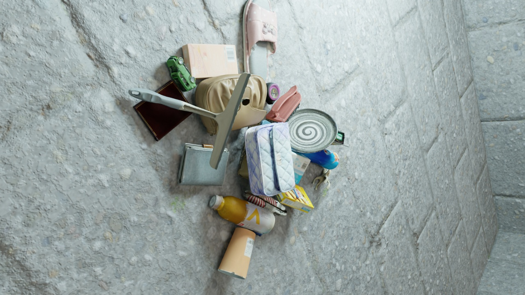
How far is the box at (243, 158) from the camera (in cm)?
107.8
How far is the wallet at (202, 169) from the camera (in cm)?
95.1
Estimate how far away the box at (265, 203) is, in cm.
109.2
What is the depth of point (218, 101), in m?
0.93
